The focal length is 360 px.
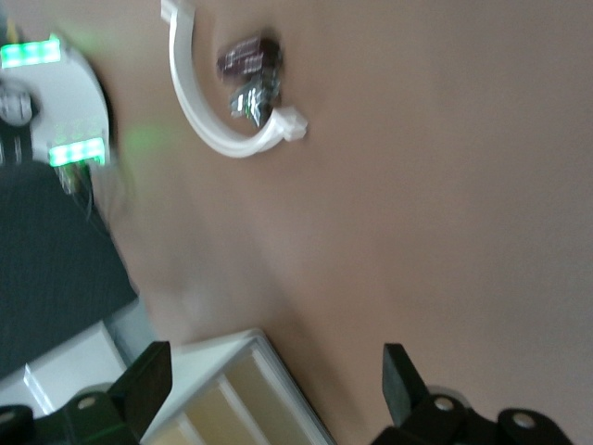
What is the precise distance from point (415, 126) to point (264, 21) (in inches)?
6.53

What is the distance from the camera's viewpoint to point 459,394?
35.4cm

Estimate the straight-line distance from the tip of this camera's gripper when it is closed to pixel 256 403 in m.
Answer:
0.398

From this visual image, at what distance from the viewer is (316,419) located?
1.776ft

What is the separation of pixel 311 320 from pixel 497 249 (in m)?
0.248

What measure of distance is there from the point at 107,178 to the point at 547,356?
0.703 meters

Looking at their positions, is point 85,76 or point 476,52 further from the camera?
point 85,76

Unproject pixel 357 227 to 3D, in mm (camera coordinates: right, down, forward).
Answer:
(56, 1, 348)

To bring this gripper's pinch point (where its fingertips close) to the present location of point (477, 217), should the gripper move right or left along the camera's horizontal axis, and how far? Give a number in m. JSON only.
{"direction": "right", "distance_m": 0.146}

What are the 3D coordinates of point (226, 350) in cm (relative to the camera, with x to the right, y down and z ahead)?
(-10.7, 18.4, 52.9)

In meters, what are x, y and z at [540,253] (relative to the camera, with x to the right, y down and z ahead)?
(0.172, 0.019, 0.254)

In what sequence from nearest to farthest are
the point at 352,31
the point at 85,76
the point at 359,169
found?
the point at 352,31 < the point at 359,169 < the point at 85,76

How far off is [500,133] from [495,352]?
0.189m

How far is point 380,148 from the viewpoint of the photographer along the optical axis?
29.8cm

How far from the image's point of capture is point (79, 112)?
0.518 metres

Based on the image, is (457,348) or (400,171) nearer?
(400,171)

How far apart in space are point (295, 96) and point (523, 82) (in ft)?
0.598

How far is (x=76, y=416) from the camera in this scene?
9.7 cm

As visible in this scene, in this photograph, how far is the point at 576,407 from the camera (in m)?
0.284

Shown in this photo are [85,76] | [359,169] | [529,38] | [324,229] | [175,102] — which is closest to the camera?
[529,38]

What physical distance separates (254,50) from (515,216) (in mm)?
249

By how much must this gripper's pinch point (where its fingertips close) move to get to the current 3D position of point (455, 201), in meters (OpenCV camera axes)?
(0.131, -0.081, 0.113)

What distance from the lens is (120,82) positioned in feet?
1.647

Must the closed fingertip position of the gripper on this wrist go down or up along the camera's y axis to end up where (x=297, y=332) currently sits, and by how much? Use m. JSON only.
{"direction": "down", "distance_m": 0.081}

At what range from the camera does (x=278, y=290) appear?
47.2cm

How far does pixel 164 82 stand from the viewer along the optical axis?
0.442m

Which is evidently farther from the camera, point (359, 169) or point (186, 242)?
point (186, 242)
